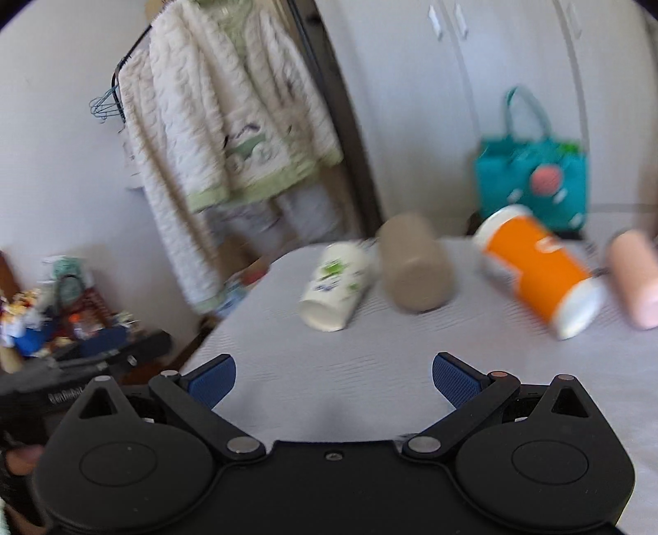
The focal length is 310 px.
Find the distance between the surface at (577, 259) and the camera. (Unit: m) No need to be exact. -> 0.30 m
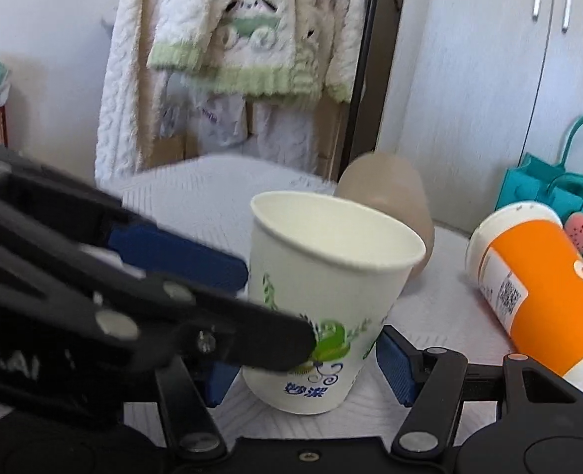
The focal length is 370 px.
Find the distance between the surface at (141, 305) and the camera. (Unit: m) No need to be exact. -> 0.07 m
